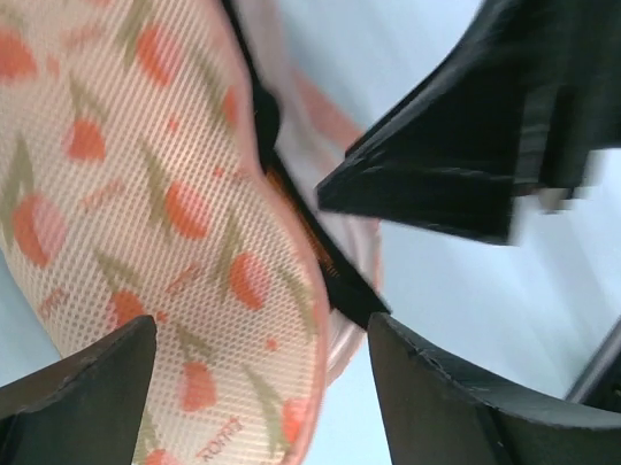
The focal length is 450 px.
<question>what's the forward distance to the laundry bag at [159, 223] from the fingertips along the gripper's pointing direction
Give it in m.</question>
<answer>0.07</answer>
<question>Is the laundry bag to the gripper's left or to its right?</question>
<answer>left</answer>
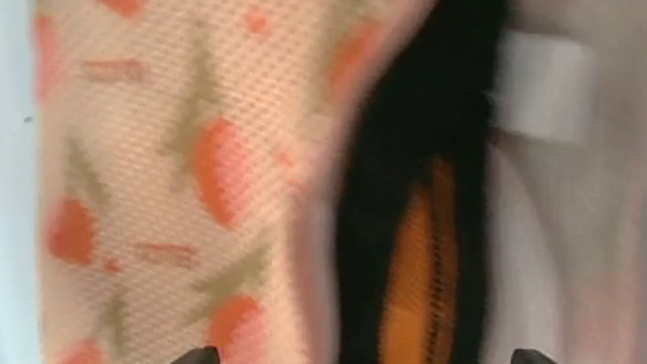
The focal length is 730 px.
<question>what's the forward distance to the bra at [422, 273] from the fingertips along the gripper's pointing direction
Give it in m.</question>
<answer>0.04</answer>
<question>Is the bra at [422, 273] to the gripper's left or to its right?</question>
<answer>right</answer>
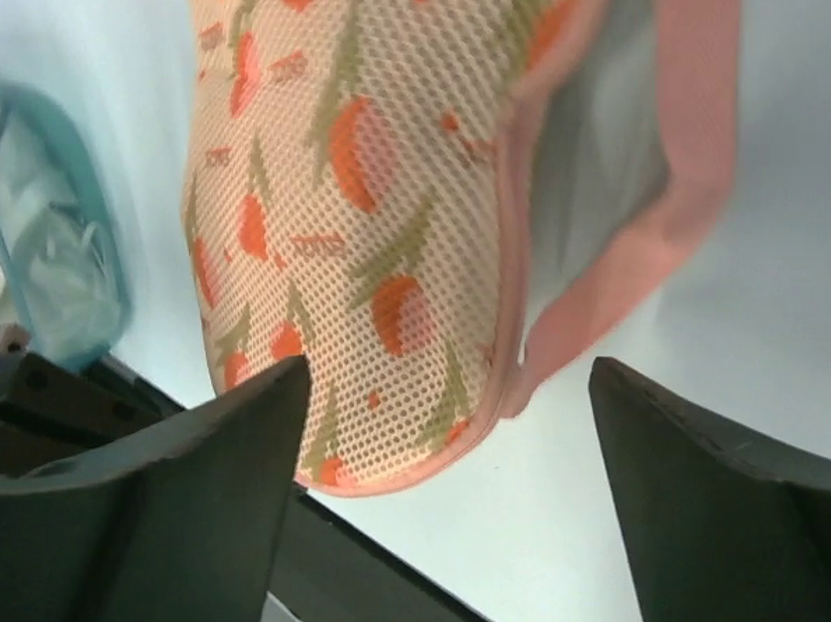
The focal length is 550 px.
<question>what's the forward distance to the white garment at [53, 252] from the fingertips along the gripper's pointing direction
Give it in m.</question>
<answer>0.21</answer>
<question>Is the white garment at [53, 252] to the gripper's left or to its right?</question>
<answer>left</answer>
